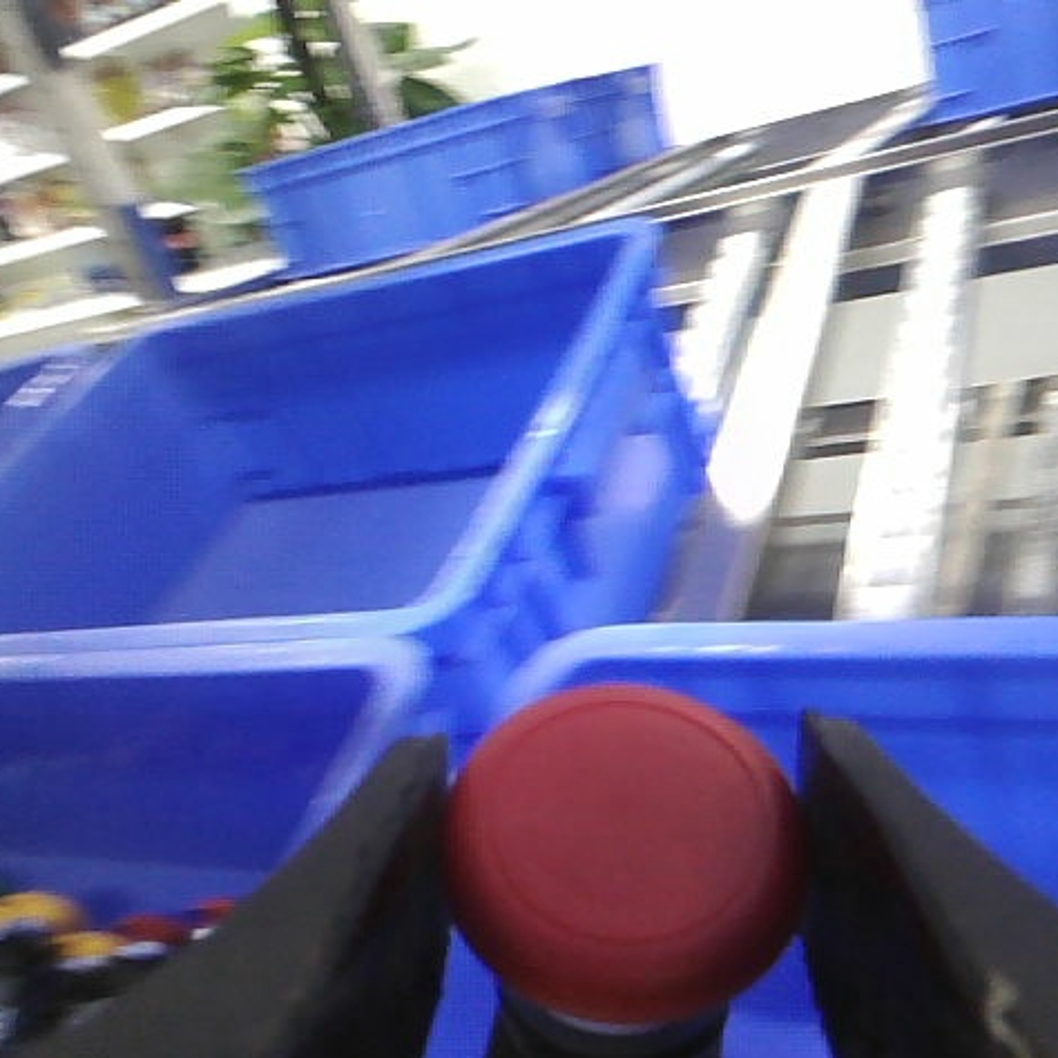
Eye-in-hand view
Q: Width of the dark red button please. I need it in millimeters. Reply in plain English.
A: Probably around 31 millimetres.
